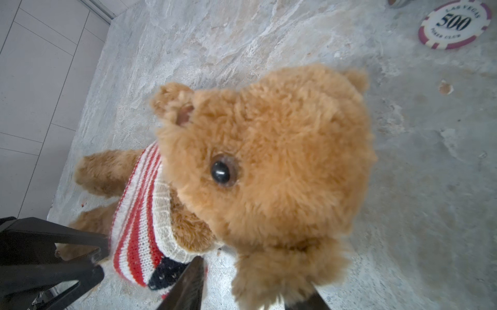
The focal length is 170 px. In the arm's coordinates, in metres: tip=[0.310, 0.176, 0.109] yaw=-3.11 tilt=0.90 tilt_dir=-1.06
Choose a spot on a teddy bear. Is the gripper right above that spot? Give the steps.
Teddy bear: at (251, 176)
Where the gripper would land: (285, 247)
Error right in the picture: about 0.019 m, ignoring height (the point only appears left of the landing spot because of the viewpoint)
Error up in the picture: about 0.040 m
Picture right, in the arm's axes = (cos(yaw), sin(yaw)) = (cos(-3.11), sin(-3.11)) = (-1.000, -0.032)
Picture up, in the arm's axes = (-sin(yaw), cos(yaw)) = (0.032, -1.000)
Move = error right * picture right + error up * picture up = 0.019 * (-1.000, -0.032) + 0.040 * (0.032, -1.000) = (-0.018, -0.041) m
Goal = tip + move = (0.310, 0.176) + (-0.018, -0.041) = (0.292, 0.135) m
Distance to move = sqrt((-0.018)^2 + (-0.041)^2) = 0.045 m
Lined up (within 0.02 m)? 0.045 >= 0.02, so no
